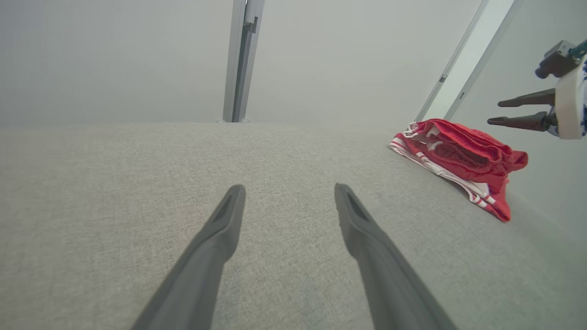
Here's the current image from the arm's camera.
Q: What is the true 3D distance from pixel (254, 262) to pixel (229, 210)? Use millimetres. Format: JSON
A: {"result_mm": 76}
Q: Find the distance between pixel (509, 153) and pixel (130, 24). Use millimetres. Format: JSON
A: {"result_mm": 662}
Q: How much deeper does pixel (362, 29) sit in the image than pixel (509, 153)? Use millimetres. Format: JSON
A: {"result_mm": 407}
Q: How far is pixel (183, 22) from me, looking through this camera? Use millimetres. Format: JSON
A: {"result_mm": 459}
Q: pixel (229, 210) or pixel (130, 24) nearer to camera
Format: JSON
A: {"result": "pixel (229, 210)"}
Q: Work out how far pixel (362, 29) is from pixel (117, 225). Use millimetres. Format: JSON
A: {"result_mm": 811}
Q: Depth to pixel (254, 262), please. Use millimetres. Format: JSON
A: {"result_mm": 148}
